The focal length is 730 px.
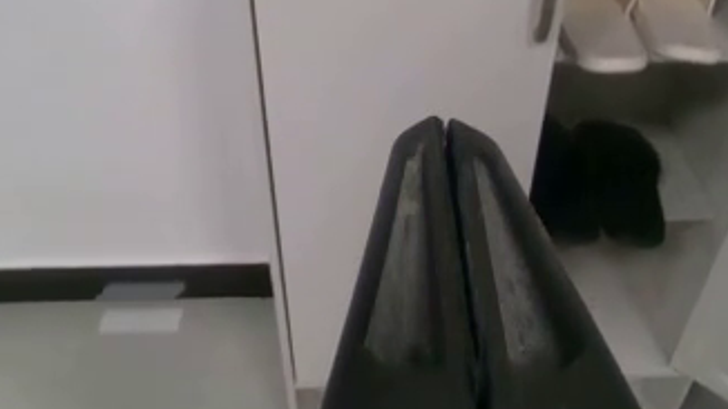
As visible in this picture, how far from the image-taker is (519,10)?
22.37 inches

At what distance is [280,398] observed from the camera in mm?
1005

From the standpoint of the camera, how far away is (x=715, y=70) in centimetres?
79.1

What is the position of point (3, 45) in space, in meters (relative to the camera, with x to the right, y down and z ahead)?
(-0.418, -0.184, 0.844)

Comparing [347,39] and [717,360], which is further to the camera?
[717,360]

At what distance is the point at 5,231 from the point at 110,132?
242 millimetres

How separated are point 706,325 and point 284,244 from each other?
483mm

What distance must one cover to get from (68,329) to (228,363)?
24.6 cm

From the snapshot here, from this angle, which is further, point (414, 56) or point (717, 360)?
point (717, 360)

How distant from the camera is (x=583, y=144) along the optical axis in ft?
2.709

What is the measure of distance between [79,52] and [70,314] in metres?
0.434

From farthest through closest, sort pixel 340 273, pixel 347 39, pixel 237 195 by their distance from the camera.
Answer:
pixel 237 195 > pixel 340 273 > pixel 347 39

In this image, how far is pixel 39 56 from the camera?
33.66 inches

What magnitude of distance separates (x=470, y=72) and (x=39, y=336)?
0.788 metres

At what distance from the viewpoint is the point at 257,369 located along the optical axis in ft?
3.397

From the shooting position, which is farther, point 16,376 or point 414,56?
point 16,376

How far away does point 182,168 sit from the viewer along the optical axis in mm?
974

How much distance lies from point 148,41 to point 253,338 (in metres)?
0.454

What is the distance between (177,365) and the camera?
1.040m

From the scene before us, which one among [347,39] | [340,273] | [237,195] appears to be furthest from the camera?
[237,195]

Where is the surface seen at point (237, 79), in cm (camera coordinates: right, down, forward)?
(-15.1, -15.0, 87.1)

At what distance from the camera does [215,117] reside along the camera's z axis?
922 mm

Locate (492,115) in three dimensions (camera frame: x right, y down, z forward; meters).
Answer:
(0.112, -0.078, 0.629)
